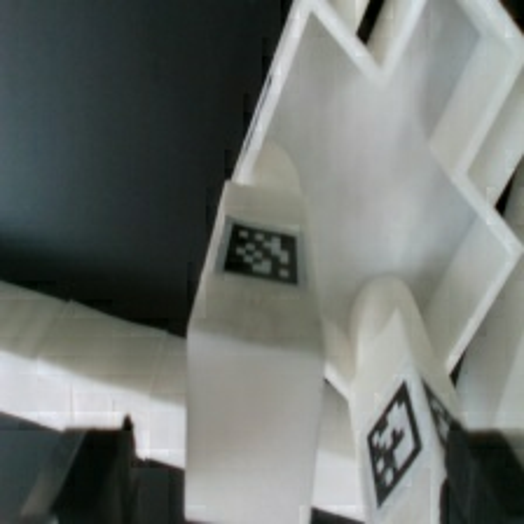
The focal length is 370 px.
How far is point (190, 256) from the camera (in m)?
0.180
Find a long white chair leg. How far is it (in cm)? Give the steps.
Pixel: (253, 352)
Endpoints: (187, 348), (321, 351)
Size in pixels = sqrt((321 - 187)**2 + (351 - 348)**2) = 134 px
Actual size ~ 2.7 cm
Distance from the camera = focal length * actual size / size in pixels = 370 * 2.7 / 134 = 7.5 cm
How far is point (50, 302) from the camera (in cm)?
18.3
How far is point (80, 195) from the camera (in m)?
0.174
